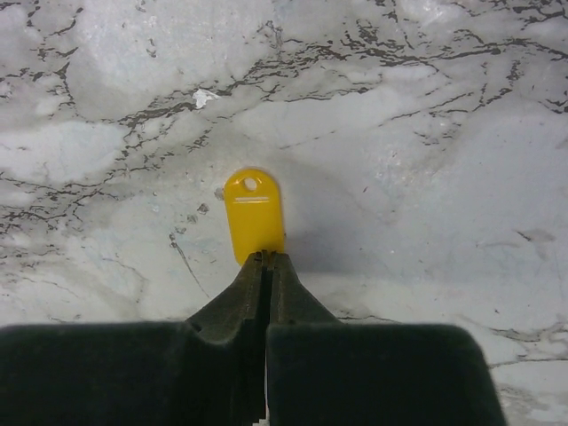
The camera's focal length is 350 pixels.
Query: From the viewpoint of this shot, is the spot at (455, 147) under 10 inches away? (Y/N)
Result: Y.
Query: Depth estimate for the spot at (145, 294), please.
Result: I'd say 6.8 inches.
Query: Let me check the distance from the spot at (11, 163) to the spot at (138, 171).
Result: Somewhere around 2.3 inches.
Query: how far is the spot at (269, 249) from the spot at (19, 128) in real life
Result: Approximately 4.5 inches.
Query: Let me know the depth of the spot at (11, 163).
Result: Looks like 5.8 inches.
Query: How far would I have to move to get from the spot at (542, 256) to the spot at (145, 294) in a straight line?
Result: About 7.0 inches apart.
Query: Tell me how far into the scene the spot at (19, 128) sits, measured from the camera.
Result: Estimated at 5.5 inches.
Query: How far is the spot at (542, 256) from where the picture was taken?
Result: Maybe 5.4 inches.
